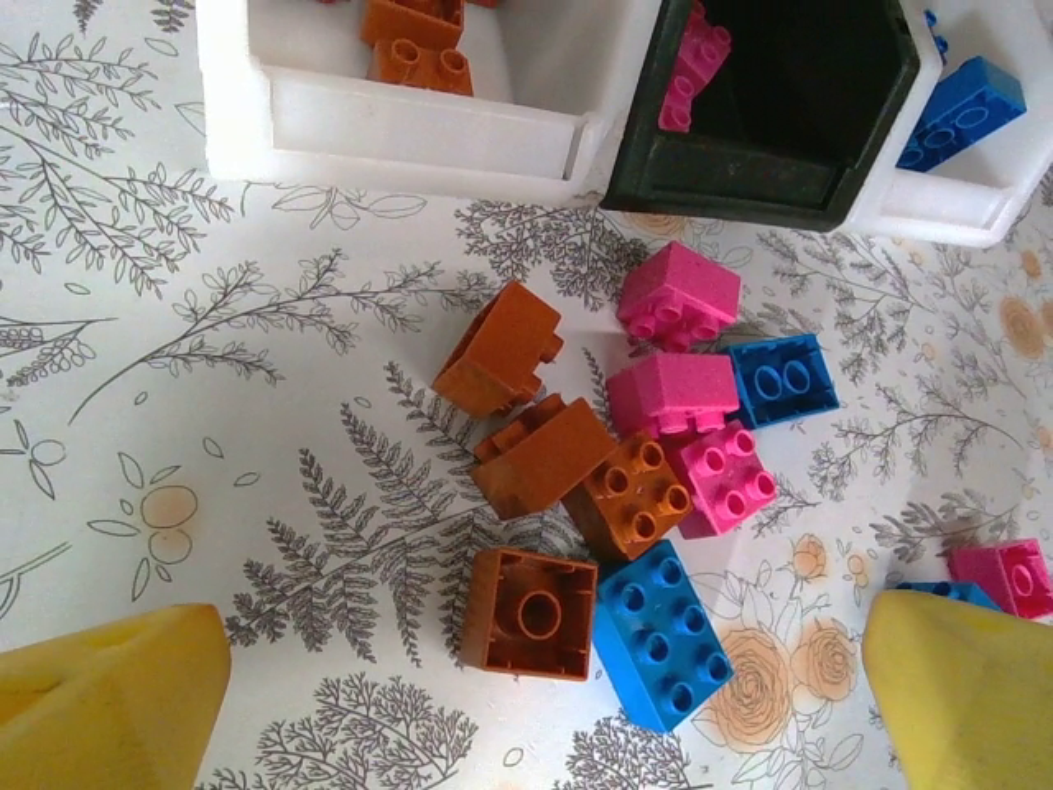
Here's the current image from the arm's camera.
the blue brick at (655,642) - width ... 35 mm
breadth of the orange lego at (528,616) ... 35 mm
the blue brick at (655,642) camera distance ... 191 mm
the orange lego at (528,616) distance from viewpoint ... 180 mm
